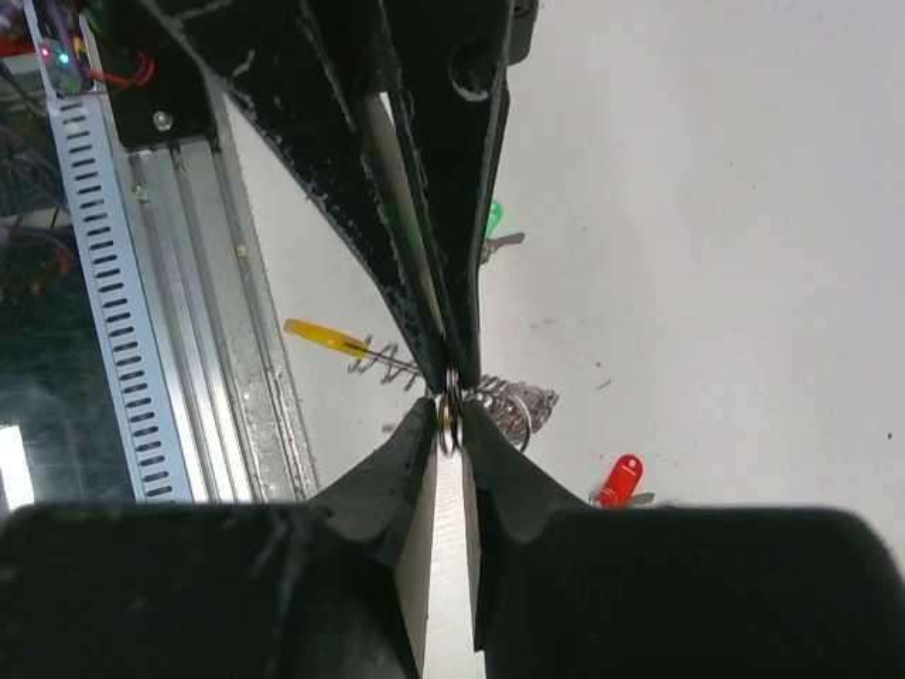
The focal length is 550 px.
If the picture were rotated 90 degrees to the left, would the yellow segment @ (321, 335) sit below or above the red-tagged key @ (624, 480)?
below
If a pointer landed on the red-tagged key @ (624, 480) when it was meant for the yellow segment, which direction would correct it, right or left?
left
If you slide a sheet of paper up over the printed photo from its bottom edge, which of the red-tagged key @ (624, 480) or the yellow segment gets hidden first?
the red-tagged key
